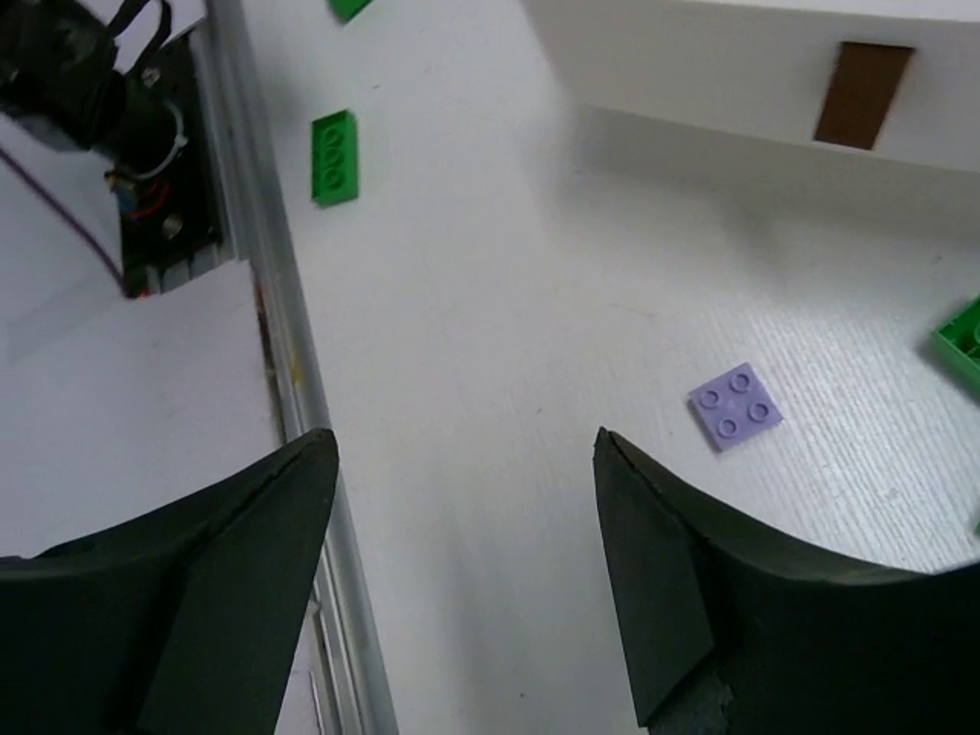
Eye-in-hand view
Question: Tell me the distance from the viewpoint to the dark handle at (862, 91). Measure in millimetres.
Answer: 188 millimetres from the camera.

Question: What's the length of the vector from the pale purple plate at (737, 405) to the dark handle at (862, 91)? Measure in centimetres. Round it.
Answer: It's about 14 centimetres.

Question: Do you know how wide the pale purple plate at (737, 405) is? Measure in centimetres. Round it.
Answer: Something like 3 centimetres.

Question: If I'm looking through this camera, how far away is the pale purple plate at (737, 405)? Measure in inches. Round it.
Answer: 11 inches or so.

